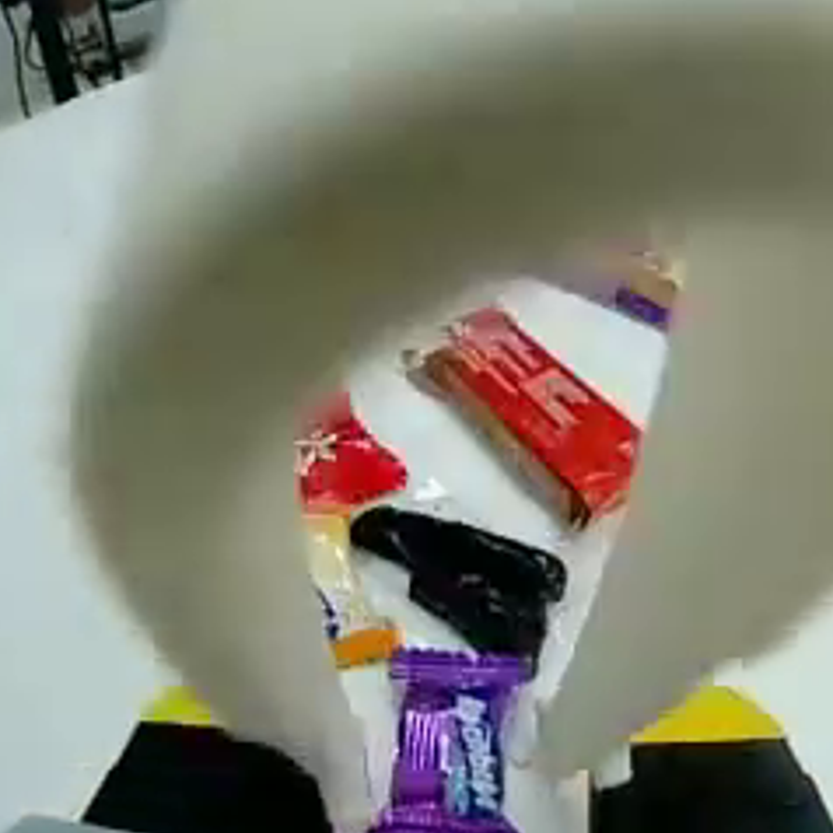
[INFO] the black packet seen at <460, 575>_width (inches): 0.8
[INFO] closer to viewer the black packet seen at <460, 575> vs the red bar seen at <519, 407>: black packet
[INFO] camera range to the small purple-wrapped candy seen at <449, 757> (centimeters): 12.1
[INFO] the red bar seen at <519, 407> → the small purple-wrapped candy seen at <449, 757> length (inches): 3.5
